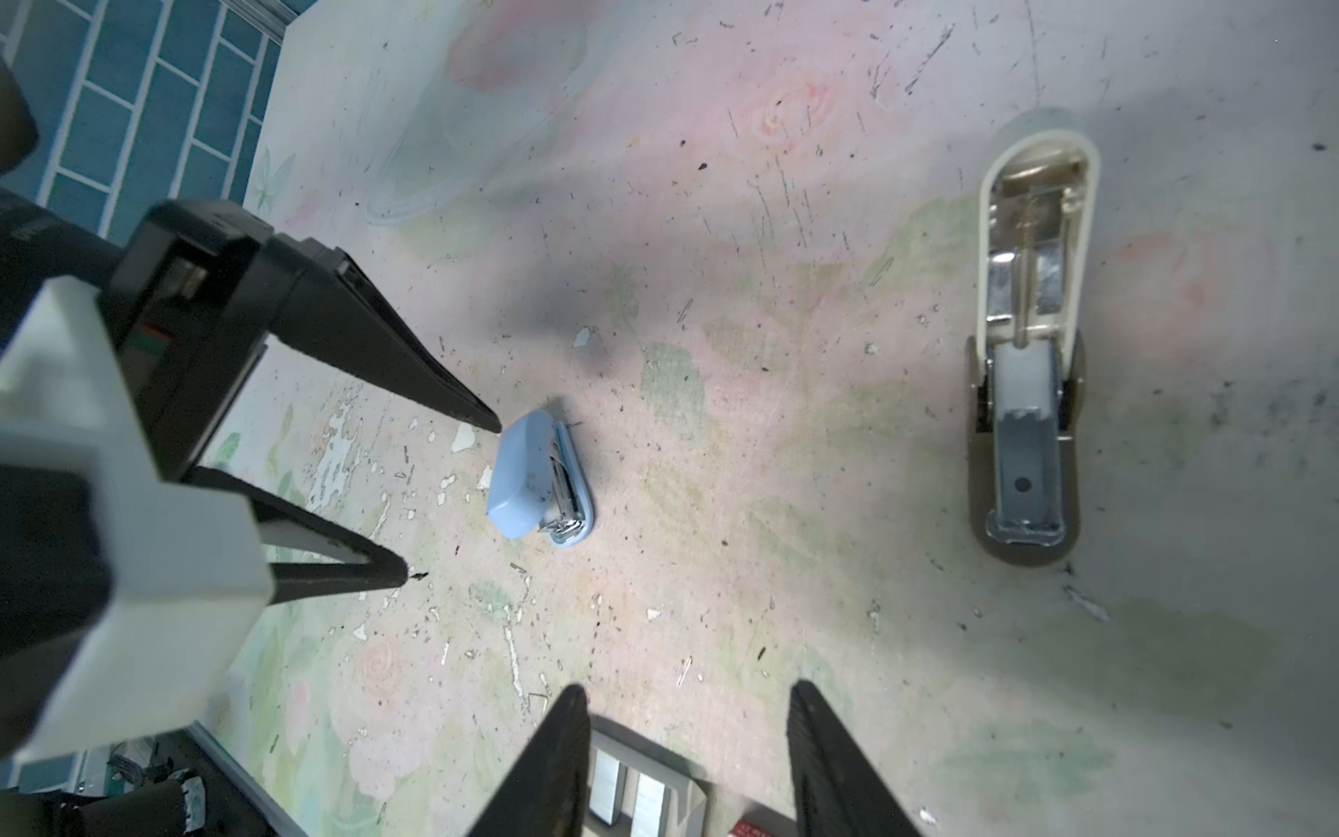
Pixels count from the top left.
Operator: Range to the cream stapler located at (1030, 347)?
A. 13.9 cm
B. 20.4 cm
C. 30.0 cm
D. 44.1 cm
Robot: A.
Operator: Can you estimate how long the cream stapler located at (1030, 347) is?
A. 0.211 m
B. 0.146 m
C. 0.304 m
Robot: B.
